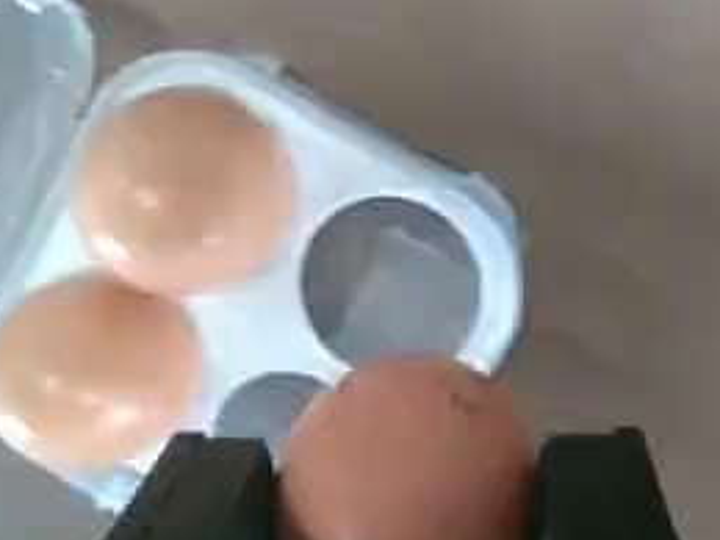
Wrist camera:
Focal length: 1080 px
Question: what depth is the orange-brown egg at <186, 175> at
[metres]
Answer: 0.209 m

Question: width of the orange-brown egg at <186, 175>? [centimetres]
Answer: 4.3 cm

